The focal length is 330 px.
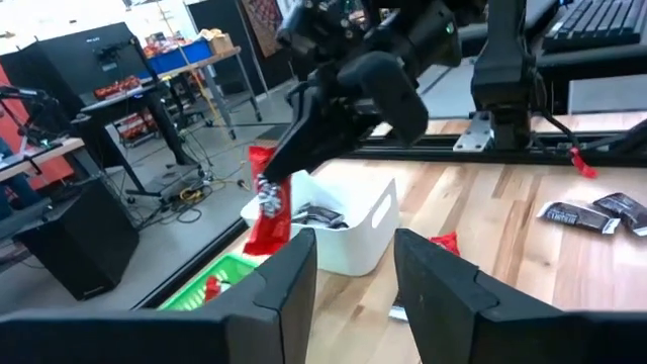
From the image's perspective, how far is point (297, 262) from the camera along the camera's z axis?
79 millimetres

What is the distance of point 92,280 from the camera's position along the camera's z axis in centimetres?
202.1

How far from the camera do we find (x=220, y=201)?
2811 mm

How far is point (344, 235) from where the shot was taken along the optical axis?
14.33 inches

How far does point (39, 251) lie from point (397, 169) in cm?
222.8

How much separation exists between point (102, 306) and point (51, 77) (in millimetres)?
2063

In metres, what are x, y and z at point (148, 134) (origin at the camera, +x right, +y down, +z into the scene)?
(-2.921, -0.816, 5.333)

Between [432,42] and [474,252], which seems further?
[474,252]

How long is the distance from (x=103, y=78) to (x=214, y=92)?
4.434 feet

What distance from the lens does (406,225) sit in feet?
1.502

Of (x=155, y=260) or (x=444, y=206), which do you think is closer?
(x=444, y=206)

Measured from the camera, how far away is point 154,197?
3236 millimetres

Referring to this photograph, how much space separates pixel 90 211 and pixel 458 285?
102.15 inches

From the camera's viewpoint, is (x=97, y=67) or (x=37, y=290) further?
(x=97, y=67)

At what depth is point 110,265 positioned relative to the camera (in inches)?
83.26

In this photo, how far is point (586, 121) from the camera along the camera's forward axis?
0.532m

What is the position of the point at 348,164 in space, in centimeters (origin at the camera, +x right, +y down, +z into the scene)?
(4.5, -4.2, 68.1)

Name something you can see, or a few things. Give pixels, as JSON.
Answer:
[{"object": "white bin", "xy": [334, 228]}]
